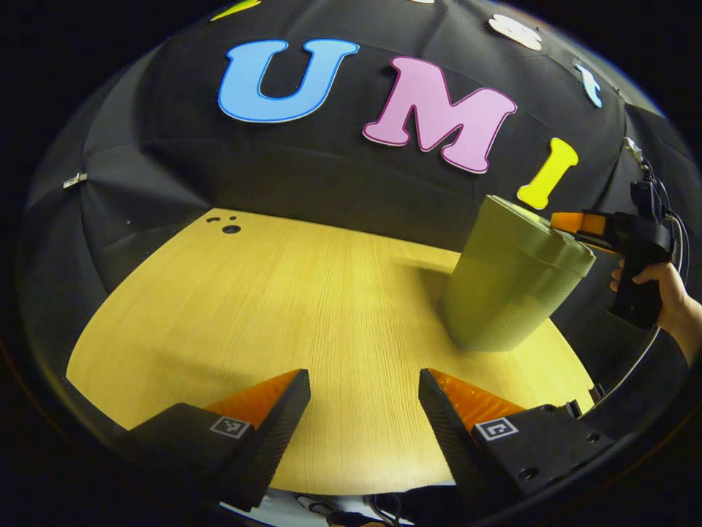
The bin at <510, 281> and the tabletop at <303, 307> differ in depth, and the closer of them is the bin.
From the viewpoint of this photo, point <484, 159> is 48.3 centimetres away.
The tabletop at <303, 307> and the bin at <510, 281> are 34.6 centimetres apart.
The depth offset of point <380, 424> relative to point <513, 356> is -14.5 centimetres.
